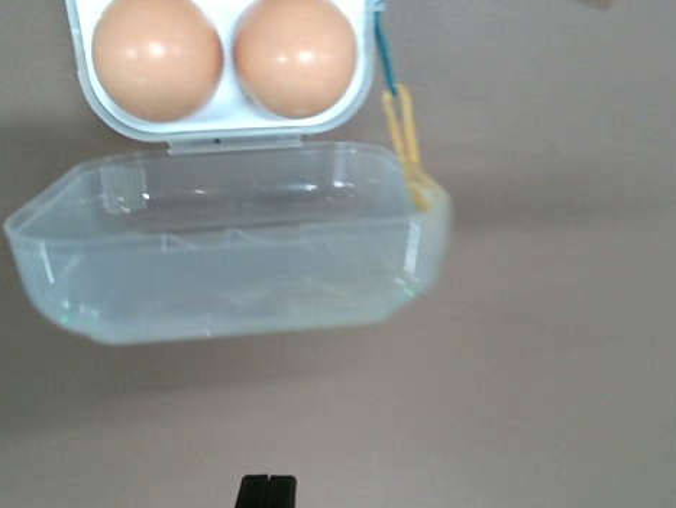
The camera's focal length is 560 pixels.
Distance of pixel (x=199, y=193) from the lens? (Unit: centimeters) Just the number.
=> 20.5
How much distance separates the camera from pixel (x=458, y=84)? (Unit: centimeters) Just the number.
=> 24.7
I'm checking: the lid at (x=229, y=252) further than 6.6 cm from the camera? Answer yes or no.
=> yes
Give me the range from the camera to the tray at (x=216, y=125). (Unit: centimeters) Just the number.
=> 20.1
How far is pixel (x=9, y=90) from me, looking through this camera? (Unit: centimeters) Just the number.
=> 21.9
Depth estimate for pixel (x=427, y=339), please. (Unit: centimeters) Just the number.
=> 29.2
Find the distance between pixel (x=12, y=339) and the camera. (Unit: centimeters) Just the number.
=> 25.6
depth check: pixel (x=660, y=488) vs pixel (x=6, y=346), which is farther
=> pixel (x=660, y=488)
